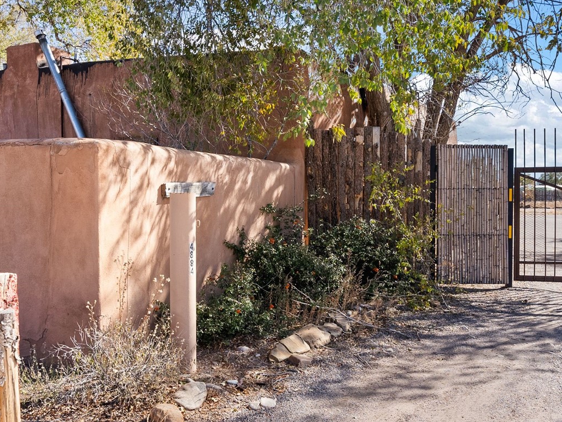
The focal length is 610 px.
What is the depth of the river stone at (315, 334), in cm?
653.9
